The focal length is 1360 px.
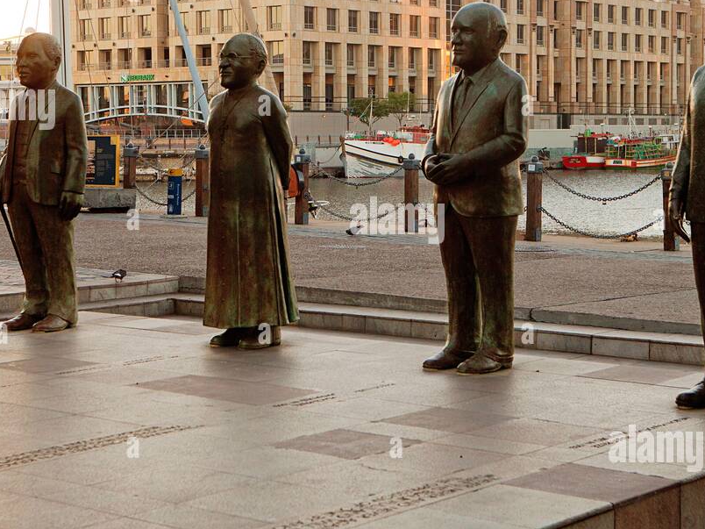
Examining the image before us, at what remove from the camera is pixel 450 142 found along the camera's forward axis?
749cm

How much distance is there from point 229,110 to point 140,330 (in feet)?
6.55

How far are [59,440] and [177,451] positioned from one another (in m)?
0.58

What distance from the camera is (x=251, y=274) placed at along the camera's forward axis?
337 inches

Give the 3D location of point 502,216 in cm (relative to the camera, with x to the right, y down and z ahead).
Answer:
(82, -26, 737)

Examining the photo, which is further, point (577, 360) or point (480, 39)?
point (577, 360)

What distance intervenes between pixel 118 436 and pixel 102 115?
2289 inches

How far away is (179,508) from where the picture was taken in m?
4.77

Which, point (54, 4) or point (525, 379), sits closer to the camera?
point (525, 379)

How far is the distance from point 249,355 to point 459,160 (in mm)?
2026

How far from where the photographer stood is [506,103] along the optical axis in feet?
23.9

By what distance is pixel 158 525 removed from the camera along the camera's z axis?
456 centimetres

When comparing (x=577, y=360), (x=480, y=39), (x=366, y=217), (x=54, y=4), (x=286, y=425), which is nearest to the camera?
(x=286, y=425)

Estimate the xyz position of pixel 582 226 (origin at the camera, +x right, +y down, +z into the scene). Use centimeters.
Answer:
(605, -99, 3557)

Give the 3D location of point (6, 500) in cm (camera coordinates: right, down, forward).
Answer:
(-124, 85, 492)

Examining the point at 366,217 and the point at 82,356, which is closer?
the point at 82,356

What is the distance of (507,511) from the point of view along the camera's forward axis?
4.57 m

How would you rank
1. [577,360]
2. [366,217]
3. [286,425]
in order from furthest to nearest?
[366,217] → [577,360] → [286,425]

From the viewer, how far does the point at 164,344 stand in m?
8.97

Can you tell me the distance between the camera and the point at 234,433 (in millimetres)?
6050

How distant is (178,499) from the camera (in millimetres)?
4892

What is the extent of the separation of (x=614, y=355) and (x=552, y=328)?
24.9 inches

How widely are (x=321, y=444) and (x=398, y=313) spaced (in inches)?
190
